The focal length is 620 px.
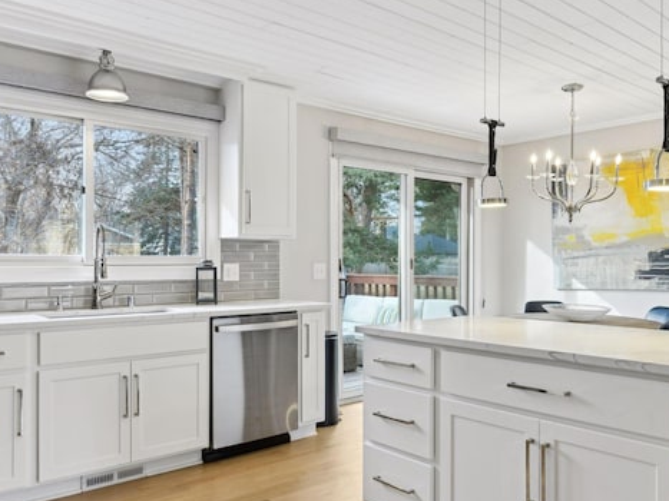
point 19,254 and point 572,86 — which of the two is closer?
point 19,254

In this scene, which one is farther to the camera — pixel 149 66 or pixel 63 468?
pixel 149 66

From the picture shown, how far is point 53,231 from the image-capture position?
3.59 metres

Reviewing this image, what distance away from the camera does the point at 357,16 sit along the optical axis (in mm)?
3034

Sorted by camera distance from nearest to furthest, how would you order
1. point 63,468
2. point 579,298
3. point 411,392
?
1. point 411,392
2. point 63,468
3. point 579,298

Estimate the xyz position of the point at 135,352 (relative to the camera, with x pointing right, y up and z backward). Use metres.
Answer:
(-1.02, -0.53, -3.23)

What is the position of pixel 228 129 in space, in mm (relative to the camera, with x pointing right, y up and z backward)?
(-687, 788, -4088)

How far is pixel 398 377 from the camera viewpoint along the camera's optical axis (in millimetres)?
2454

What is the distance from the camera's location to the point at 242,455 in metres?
3.63

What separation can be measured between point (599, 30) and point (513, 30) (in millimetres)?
441

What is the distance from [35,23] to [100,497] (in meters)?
2.36

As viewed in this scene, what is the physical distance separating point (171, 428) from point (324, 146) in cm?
233

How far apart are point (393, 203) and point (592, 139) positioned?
1850 millimetres

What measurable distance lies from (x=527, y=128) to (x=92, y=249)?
3765mm

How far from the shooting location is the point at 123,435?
318 cm

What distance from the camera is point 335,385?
14.1 ft

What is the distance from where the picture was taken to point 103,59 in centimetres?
354

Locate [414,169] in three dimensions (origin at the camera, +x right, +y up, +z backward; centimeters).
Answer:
(70, 70, -533)

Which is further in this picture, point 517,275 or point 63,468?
point 517,275

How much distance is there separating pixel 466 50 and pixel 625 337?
6.37 ft

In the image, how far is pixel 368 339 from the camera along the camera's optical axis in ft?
8.60

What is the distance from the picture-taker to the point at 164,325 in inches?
132

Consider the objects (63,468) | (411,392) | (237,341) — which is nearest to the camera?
(411,392)
